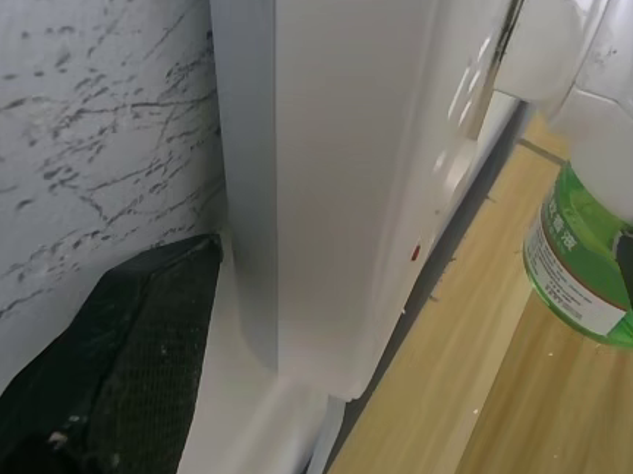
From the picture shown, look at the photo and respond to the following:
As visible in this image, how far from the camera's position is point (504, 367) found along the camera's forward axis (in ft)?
0.995

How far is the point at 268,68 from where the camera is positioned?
7.0cm

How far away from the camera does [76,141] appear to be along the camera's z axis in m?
0.072

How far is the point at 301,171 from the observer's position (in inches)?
3.17

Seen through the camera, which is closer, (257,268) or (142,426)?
(142,426)

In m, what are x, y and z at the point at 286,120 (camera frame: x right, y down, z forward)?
(-0.004, -0.015, 0.075)

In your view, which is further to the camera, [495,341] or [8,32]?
[495,341]

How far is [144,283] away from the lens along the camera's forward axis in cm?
7.4

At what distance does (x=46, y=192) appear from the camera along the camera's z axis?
72mm

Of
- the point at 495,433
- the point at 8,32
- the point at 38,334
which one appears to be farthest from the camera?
the point at 495,433

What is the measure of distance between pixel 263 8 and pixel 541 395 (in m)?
0.280

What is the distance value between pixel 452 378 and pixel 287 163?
0.247 m

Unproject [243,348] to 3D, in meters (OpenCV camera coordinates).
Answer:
(-0.016, 0.026, 0.137)

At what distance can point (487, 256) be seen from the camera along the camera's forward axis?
356mm

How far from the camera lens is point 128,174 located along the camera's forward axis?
83 mm

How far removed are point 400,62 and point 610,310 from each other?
8.5 centimetres

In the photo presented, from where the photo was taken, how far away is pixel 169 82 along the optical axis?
0.080m

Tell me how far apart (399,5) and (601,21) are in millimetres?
41

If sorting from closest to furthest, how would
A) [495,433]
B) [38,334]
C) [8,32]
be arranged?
[8,32], [38,334], [495,433]

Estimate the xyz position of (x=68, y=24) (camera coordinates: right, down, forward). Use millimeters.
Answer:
(-26, -23, 63)

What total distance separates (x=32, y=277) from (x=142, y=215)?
0.062ft

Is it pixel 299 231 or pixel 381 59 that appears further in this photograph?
pixel 299 231

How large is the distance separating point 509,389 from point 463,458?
0.045 m
